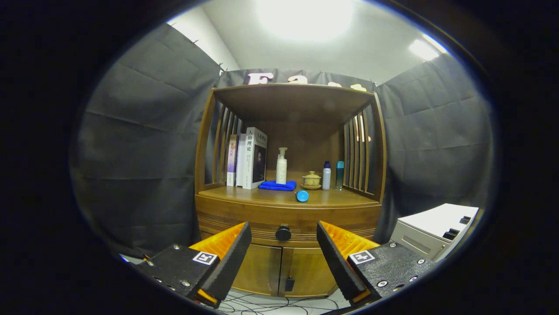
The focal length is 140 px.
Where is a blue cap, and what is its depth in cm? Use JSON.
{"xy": [326, 164], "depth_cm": 57.9}
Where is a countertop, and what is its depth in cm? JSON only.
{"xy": [262, 195], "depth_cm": 42.5}
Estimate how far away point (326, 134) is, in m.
0.70
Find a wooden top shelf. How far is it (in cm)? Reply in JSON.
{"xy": [292, 94], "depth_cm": 42.2}
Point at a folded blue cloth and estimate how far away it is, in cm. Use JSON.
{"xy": [277, 186], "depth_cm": 54.8}
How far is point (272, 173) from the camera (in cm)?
70.6
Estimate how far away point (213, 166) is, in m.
0.47
